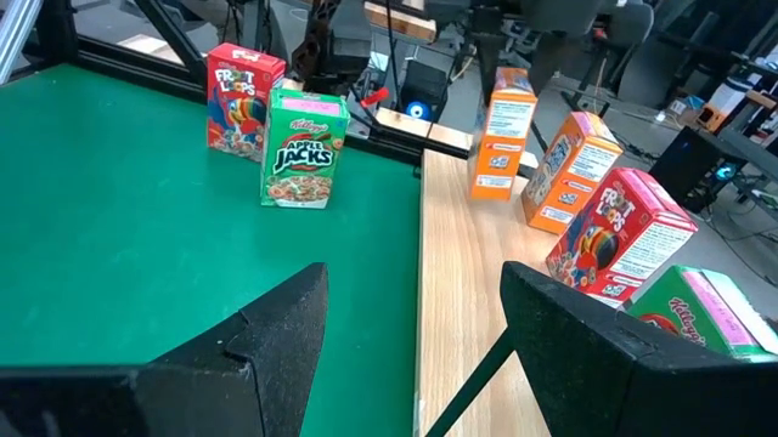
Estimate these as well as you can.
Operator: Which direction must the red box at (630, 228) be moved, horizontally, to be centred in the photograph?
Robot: Left
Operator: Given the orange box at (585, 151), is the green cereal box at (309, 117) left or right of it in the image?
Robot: Left
